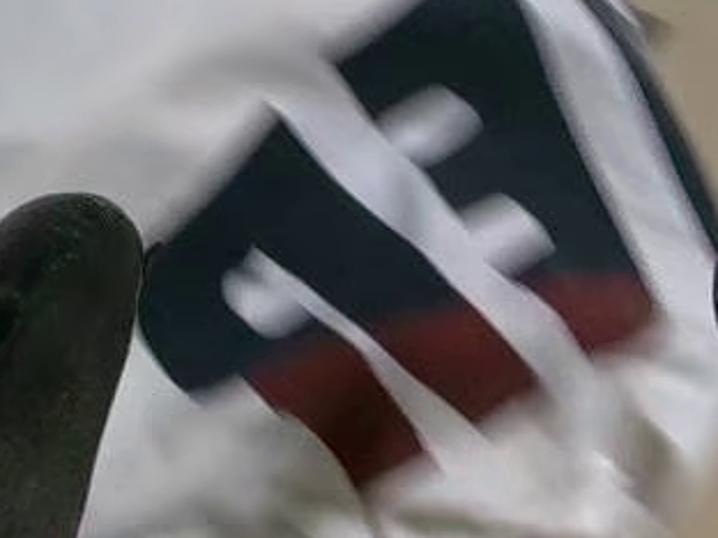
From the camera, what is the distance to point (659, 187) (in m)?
0.19

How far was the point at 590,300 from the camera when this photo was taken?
0.18 meters

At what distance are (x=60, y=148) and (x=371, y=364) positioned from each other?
0.07 meters

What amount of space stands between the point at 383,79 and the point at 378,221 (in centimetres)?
2.9

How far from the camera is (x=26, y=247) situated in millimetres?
82

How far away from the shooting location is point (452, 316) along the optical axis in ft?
0.59

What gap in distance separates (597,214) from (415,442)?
0.190 feet

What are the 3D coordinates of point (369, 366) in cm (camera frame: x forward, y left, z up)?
(18.1, -0.2, -1.8)

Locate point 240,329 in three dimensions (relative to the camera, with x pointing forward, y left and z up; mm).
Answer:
(182, 23, -11)

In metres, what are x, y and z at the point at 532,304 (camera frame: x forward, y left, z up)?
(0.182, -0.034, -0.007)

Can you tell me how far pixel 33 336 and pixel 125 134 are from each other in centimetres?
11.1

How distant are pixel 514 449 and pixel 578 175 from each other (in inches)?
2.19

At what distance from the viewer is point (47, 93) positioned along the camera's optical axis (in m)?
0.18

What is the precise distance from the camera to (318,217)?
0.595 ft

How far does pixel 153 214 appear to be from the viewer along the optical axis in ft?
0.59

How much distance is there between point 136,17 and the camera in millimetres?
178

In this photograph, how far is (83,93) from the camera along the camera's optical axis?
0.582 ft

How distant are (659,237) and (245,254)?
8.4 cm
